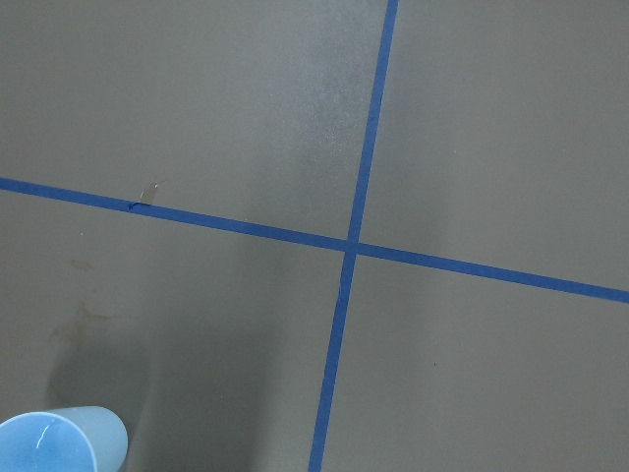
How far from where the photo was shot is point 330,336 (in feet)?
1.248

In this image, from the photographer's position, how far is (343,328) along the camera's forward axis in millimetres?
382

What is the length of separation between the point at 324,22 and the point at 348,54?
41mm

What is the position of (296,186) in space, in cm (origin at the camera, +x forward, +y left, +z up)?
(40.4, 1.6, 4.3)

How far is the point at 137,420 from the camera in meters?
0.361

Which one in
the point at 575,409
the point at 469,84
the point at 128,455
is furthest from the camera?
the point at 469,84

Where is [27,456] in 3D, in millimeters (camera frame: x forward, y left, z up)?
(321, 205, -159)

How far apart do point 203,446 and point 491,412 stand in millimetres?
236

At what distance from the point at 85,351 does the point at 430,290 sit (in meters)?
0.291

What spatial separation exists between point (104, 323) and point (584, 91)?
0.485 meters

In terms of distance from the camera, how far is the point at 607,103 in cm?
43.5

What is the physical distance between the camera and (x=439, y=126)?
0.422 m

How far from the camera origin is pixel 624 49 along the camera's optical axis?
447 millimetres

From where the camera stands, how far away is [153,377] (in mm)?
367

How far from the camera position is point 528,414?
1.237ft

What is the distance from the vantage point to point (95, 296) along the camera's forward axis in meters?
0.377

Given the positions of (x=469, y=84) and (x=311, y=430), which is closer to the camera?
(x=311, y=430)

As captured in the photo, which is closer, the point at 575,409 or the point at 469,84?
the point at 575,409

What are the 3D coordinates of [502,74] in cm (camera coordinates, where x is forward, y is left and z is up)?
(43.5, -18.1, 15.4)

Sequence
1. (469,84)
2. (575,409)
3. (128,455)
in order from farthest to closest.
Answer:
(469,84)
(575,409)
(128,455)

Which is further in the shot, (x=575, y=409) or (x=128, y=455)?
(x=575, y=409)

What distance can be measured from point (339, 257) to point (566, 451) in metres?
0.247

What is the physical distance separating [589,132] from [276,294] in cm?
33.0
